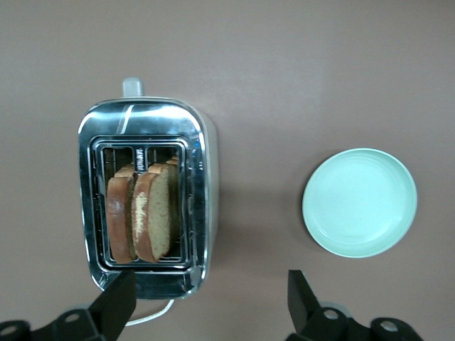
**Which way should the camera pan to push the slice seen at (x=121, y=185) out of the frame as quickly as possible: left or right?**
Right.

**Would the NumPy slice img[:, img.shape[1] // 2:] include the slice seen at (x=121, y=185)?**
No.

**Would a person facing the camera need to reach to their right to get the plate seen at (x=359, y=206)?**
No.

